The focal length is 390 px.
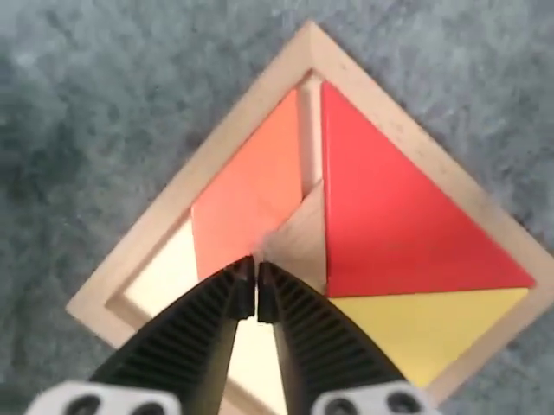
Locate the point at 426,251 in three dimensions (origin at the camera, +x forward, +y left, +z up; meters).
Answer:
(0.127, -0.045, -0.014)

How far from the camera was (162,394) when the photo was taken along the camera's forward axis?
0.072 metres

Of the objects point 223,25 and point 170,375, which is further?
point 223,25

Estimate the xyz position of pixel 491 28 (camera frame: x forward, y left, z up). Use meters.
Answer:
(0.122, -0.064, 0.056)

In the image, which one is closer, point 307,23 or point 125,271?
point 307,23

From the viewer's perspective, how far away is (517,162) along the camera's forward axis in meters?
0.131

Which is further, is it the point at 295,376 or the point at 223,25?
the point at 223,25

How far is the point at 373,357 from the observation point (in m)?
0.086

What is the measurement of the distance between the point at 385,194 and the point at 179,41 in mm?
80

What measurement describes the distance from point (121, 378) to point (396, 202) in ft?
0.291

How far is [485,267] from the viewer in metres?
0.128

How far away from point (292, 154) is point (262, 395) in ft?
0.297

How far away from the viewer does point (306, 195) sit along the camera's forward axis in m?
0.129

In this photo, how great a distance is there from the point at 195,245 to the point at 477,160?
9.9cm

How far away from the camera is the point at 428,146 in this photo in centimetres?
12.0

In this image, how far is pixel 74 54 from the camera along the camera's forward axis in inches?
4.82

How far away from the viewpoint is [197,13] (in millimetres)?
120

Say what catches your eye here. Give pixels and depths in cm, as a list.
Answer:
- red triangle [389,207]: 12.4 cm
- yellow triangle [424,323]: 13.3 cm
